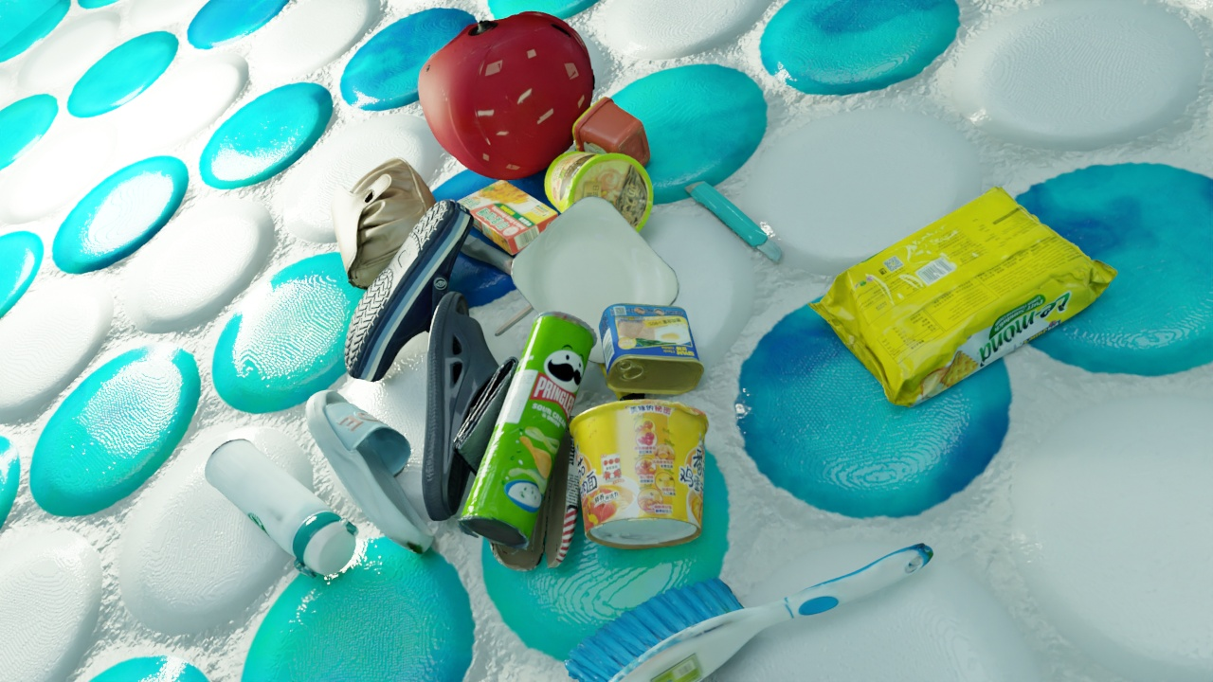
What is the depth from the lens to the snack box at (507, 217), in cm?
114.3
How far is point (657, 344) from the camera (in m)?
0.905
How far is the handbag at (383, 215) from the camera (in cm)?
119.1
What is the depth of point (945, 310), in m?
0.833
